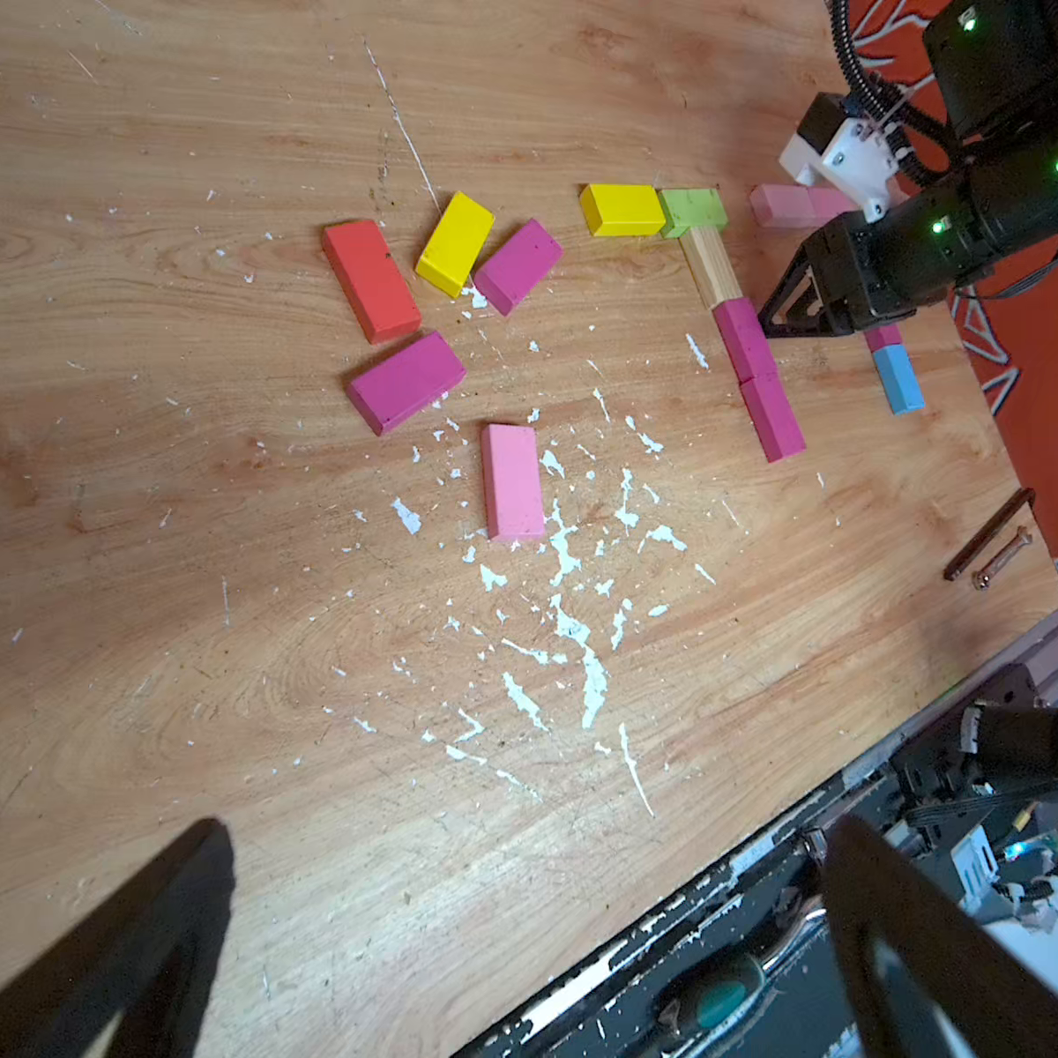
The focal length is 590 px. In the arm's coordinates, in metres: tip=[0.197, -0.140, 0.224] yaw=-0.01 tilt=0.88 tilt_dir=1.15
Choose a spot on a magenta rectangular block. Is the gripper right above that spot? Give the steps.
Magenta rectangular block: at (421, 372)
Going straight down, the gripper lands at: (330, 763)
Error right in the image ≈ 0.026 m
Error up in the image ≈ 0.185 m
Image right, in the arm's axes = (cos(yaw), sin(yaw)) = (cos(-0.01), sin(-0.01)) = (1.000, -0.010)
Image up, in the arm's axes = (-sin(yaw), cos(yaw)) = (0.010, 1.000)
Move = error right × image right + error up × image up = 0.026 × (1.000, -0.010) + 0.185 × (0.010, 1.000) = (0.028, 0.185) m
Target = tip + move = (0.197, -0.140) + (0.028, 0.185) = (0.225, 0.045) m
Distance to move = √(0.028² + 0.185²) = 0.187 m
Lined up (within 0.02 m)? 0.187 ≥ 0.02, so no
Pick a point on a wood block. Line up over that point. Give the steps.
Wood block: at (462, 229)
Going straight down, the gripper lands at: (330, 763)
Error right in the image ≈ 0.045 m
Error up in the image ≈ 0.279 m
Image right, in the arm's axes = (cos(yaw), sin(yaw)) = (cos(-0.01), sin(-0.01)) = (1.000, -0.010)
Image up, in the arm's axes = (-sin(yaw), cos(yaw)) = (0.010, 1.000)
Move = error right × image right + error up × image up = 0.045 × (1.000, -0.010) + 0.279 × (0.010, 1.000) = (0.048, 0.279) m
Target = tip + move = (0.197, -0.140) + (0.048, 0.279) = (0.245, 0.139) m
Distance to move = √(0.048² + 0.279²) = 0.283 m
Lined up already (within 0.02 m)? 0.283 ≥ 0.02, so no
